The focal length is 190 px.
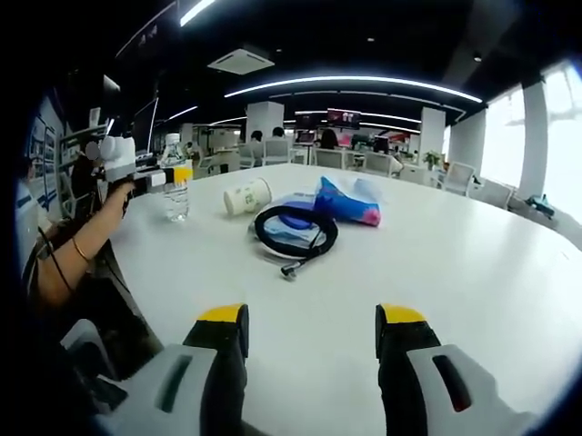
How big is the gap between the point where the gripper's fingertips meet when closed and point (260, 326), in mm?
71

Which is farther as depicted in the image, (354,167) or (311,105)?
(311,105)

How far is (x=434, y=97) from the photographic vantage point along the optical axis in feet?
9.91

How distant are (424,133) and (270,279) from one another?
4.69m

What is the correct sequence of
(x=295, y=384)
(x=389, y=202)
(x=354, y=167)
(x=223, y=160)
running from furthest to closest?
(x=223, y=160) > (x=354, y=167) > (x=389, y=202) > (x=295, y=384)

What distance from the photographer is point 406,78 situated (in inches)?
102.99

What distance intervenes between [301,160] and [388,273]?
283.2 cm

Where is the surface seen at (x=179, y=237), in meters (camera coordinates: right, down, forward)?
(-0.232, 0.030, 0.297)

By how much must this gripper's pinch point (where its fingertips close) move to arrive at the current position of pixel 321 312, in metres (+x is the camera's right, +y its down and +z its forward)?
(0.004, 0.034, 0.044)

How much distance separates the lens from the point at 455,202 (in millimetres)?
618

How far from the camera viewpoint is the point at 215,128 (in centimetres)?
452.0

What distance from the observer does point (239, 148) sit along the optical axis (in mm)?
3191

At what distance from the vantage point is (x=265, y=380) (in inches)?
4.04

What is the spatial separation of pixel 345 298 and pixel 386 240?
16.8 cm

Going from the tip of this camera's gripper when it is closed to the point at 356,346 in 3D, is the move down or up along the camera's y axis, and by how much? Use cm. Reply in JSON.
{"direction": "down", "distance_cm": 5.1}

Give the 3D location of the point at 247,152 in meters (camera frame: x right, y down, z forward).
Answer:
(-1.046, -1.244, 3.189)

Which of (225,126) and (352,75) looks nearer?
(352,75)

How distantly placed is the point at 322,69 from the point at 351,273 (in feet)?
13.29

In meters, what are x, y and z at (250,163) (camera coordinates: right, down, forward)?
(-1.000, -1.051, 3.255)

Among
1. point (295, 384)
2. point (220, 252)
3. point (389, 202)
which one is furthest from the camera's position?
point (389, 202)

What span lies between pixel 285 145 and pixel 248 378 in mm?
3137

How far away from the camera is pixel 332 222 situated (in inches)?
13.17

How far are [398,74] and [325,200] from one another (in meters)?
4.04

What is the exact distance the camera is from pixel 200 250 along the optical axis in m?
0.26

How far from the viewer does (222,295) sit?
0.604ft

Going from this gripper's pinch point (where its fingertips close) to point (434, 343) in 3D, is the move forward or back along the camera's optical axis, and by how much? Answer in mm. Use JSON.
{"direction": "back", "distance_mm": 70}

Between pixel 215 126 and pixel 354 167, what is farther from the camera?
pixel 215 126
